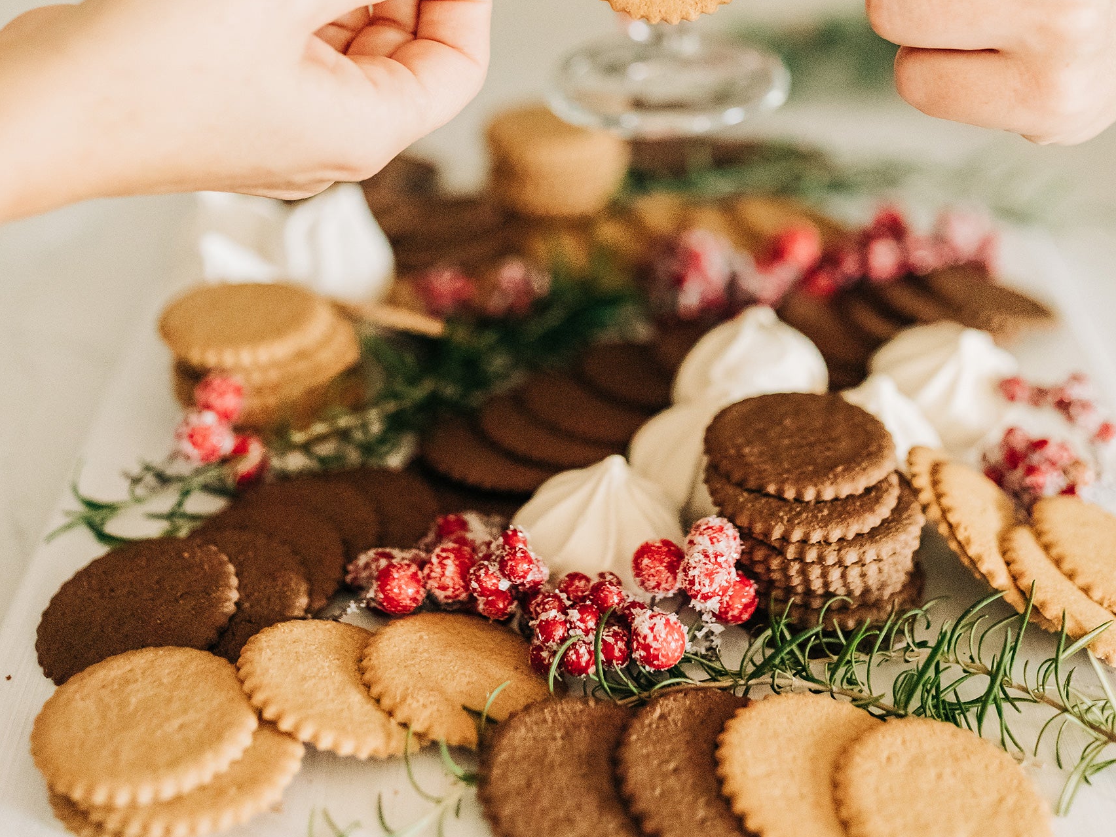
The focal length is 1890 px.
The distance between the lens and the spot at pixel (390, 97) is 47.3 cm.
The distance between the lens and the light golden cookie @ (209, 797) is 42.4 cm.
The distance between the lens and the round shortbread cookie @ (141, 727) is 43.1 cm.
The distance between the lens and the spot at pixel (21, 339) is 61.1 cm.
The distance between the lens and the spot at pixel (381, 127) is 46.8 cm.
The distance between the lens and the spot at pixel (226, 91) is 44.2 cm.
